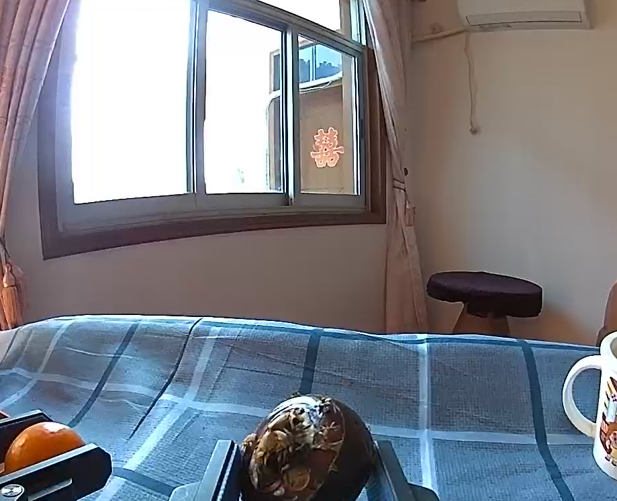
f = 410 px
Input: Could you estimate how far the spot at (491, 478) is from the camera?
(1) 0.50 meters (2) 0.35 meters (3) 0.24 meters (4) 0.17 meters
Output: (3)
Input: Depth estimate for the spot at (335, 164), please.
(1) 4.65 meters (2) 2.29 meters
Output: (2)
Input: Which is nearer in depth, the spot at (243, 467) or the spot at (463, 36)?
(1) the spot at (243, 467) (2) the spot at (463, 36)
Output: (1)
Input: Find the distance between the spot at (211, 244) and the camera.
(1) 1.54 meters (2) 0.71 meters
Output: (1)
Input: What's the distance to the spot at (137, 147) from the camera position?
(1) 0.33 meters (2) 0.16 meters (3) 0.68 meters (4) 1.39 meters
Output: (4)
